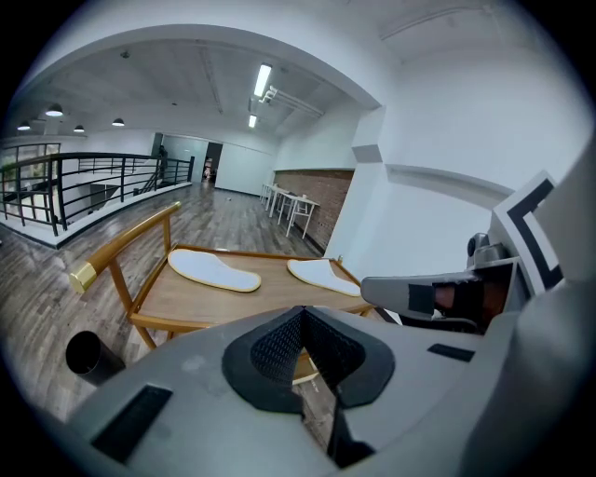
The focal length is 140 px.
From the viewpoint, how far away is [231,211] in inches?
126.59

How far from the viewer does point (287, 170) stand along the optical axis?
432.4 centimetres

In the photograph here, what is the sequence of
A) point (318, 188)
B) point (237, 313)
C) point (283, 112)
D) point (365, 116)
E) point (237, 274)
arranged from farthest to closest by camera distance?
point (283, 112), point (318, 188), point (365, 116), point (237, 274), point (237, 313)

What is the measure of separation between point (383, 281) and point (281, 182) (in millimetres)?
5372

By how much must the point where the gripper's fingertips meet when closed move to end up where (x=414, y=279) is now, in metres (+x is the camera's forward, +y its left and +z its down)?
(-0.022, -0.078, -0.023)

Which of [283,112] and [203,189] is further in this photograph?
[203,189]

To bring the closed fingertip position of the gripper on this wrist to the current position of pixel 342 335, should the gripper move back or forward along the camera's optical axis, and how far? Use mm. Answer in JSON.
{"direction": "back", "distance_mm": 43}

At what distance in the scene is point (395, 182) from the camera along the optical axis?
1.333 m

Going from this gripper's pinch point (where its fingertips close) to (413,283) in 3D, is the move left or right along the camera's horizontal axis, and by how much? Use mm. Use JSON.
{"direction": "right", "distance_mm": 75}

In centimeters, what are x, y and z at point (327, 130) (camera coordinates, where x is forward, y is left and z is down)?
(243.9, -52.2, -219.0)

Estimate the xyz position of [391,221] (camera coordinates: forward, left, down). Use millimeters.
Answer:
(1364, -966, -187)

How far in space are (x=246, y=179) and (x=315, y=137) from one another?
3.474 meters

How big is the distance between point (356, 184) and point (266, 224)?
2.058m

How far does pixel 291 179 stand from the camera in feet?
13.406

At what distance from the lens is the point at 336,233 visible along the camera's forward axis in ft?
6.065

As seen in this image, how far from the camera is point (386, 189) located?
140.7cm

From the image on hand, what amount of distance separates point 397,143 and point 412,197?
59.3cm

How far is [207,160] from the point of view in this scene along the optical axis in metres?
4.695

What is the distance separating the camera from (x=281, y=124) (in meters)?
4.171

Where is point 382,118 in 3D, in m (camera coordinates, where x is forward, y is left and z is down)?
(1.090, -0.842, -1.254)

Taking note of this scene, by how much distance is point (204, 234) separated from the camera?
1.820 m

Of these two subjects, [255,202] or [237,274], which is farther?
[255,202]

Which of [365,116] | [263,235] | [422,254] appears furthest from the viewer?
[263,235]

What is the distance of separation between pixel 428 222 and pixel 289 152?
4.503m

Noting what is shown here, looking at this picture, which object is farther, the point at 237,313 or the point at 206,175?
the point at 206,175

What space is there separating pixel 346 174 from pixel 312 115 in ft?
7.257

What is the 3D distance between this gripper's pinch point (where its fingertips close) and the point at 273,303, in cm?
24.5
